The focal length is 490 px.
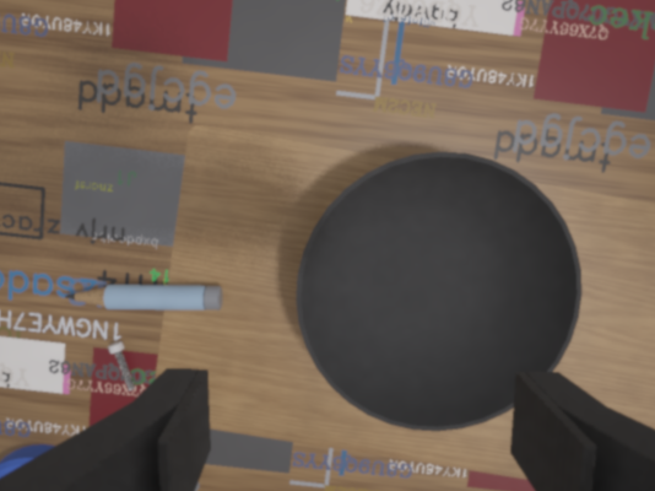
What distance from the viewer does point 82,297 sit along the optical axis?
325 millimetres

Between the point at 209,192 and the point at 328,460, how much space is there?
21.1 centimetres

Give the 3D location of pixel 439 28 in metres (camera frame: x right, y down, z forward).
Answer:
(0.072, -0.140, 0.323)

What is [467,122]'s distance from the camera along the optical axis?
0.33 meters

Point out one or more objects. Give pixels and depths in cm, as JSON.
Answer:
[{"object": "marker", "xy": [153, 297], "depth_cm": 32.3}, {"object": "bolt", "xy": [122, 362], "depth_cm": 33.8}, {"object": "bowl", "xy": [438, 290], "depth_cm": 34.2}]

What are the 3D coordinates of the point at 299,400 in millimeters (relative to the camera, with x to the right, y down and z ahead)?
(-20, 111, 353)

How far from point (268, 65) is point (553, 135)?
0.20 metres

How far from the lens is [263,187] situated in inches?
13.06

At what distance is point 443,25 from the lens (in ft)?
1.06

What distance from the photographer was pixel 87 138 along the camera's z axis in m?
0.32

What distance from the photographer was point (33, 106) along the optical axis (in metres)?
0.32

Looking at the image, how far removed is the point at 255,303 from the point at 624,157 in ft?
0.88

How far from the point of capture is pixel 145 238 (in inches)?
13.14

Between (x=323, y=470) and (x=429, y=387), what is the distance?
4.11 inches

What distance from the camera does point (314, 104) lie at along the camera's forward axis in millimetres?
326
